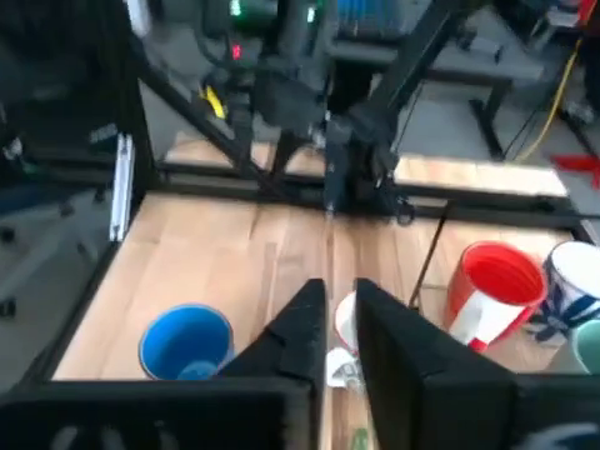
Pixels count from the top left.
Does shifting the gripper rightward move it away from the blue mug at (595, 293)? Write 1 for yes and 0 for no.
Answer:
0
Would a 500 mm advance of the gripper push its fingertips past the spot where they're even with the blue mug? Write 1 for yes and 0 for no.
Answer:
1
